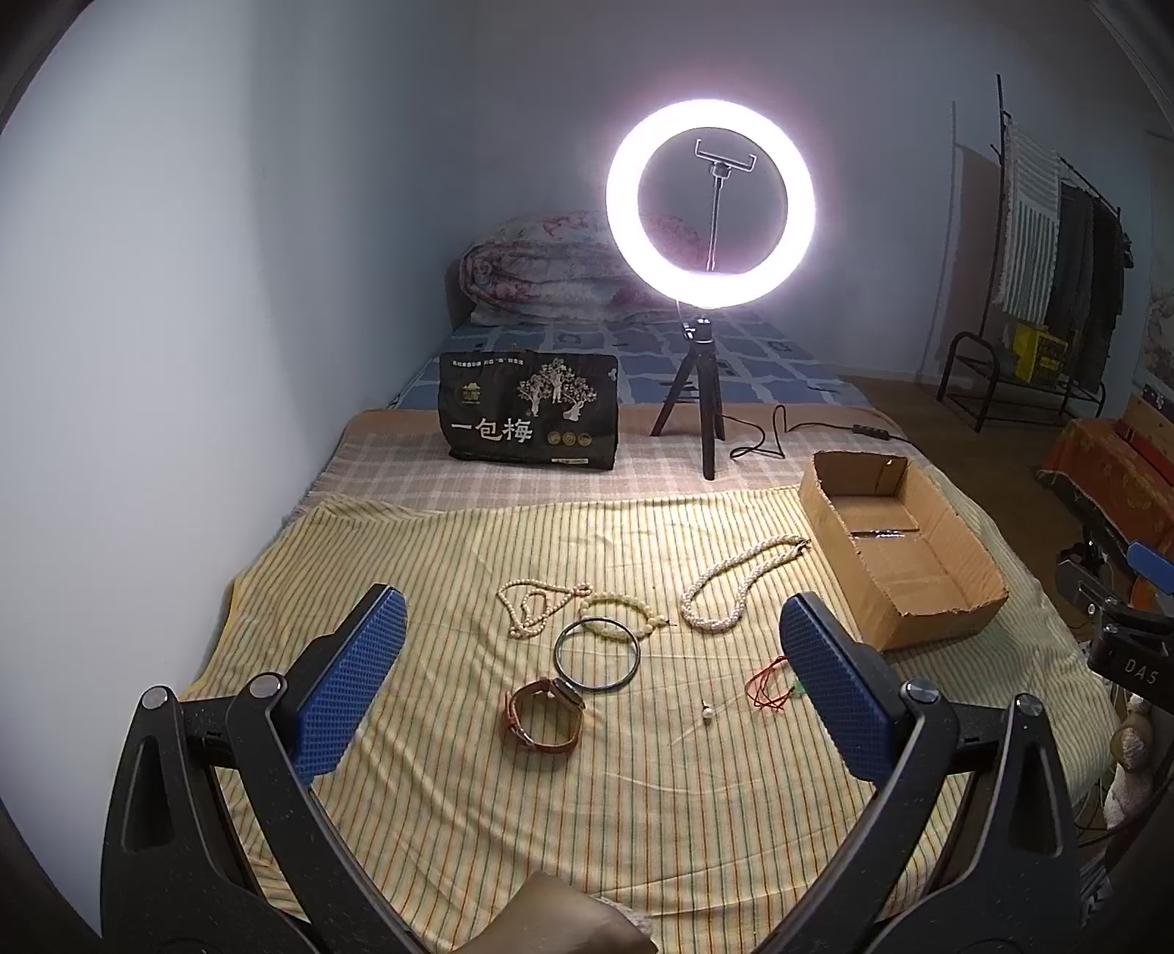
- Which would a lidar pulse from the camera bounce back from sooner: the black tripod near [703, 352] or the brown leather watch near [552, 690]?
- the brown leather watch
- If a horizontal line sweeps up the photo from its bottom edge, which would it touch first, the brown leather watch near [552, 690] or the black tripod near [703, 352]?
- the brown leather watch
